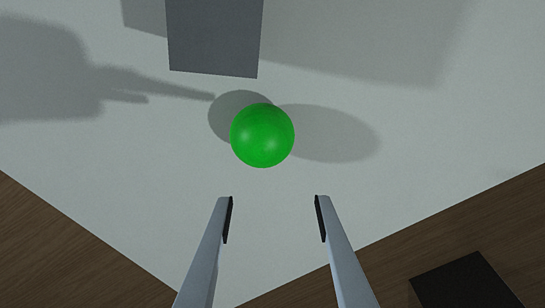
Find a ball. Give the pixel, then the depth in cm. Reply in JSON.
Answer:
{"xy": [261, 135], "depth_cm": 22.2}

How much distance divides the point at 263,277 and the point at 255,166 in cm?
21.7

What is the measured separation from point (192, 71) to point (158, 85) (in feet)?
0.325

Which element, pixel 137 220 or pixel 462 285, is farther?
pixel 462 285

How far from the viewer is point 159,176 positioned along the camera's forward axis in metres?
0.301

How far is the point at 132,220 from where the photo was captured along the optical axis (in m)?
0.330

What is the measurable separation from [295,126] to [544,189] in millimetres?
1452

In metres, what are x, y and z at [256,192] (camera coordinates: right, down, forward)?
(-0.017, 0.043, 0.318)

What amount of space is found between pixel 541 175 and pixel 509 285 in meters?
0.738

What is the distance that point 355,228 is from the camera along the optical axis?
0.352 m

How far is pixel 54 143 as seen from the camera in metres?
0.277

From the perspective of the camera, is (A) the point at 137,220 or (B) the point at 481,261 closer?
(A) the point at 137,220

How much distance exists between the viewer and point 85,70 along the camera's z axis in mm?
244

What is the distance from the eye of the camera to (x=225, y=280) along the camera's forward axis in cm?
39.1

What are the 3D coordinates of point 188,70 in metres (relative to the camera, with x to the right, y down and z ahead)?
(-0.049, -0.049, 0.170)

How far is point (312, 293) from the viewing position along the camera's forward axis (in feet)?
4.880

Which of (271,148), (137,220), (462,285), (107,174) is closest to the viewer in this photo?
(271,148)

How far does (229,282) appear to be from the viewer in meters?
0.393
